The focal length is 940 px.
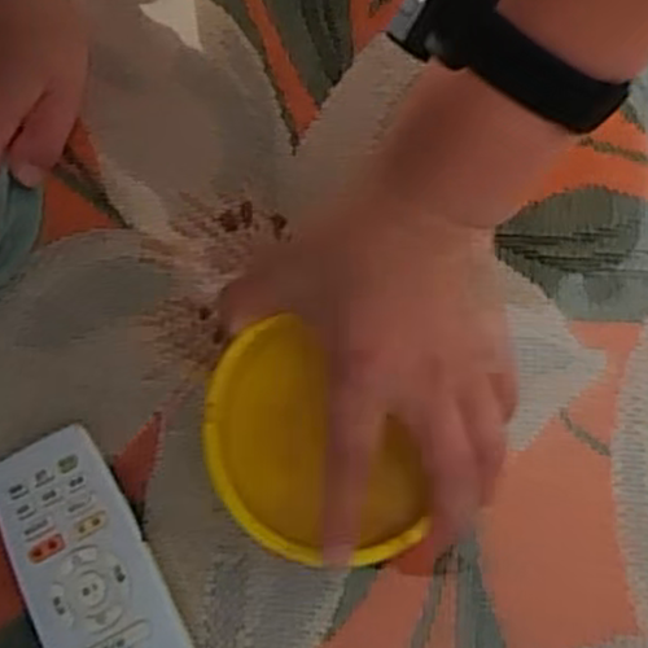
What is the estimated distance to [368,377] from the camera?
34.2cm

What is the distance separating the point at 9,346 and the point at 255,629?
0.169 meters

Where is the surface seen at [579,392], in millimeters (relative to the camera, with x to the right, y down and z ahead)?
(114, 29, 416)

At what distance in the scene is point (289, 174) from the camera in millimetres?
451

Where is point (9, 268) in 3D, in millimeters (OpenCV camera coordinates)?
(-146, -27, 447)

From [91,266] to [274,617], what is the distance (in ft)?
0.588

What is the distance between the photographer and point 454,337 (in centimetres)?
35.3

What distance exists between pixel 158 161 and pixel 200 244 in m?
0.048

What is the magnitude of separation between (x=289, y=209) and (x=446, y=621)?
7.66 inches

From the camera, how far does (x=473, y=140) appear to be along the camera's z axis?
31.9 cm

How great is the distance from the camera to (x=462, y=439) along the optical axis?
0.353 m

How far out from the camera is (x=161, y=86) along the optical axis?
467mm

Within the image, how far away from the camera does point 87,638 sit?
394 mm

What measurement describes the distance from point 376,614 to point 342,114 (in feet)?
0.748

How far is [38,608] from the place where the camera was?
39.8 centimetres

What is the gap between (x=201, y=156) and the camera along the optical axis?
45.9 cm

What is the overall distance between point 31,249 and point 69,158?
0.157ft

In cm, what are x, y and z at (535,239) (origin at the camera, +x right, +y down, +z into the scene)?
(9.9, -4.0, 43.2)
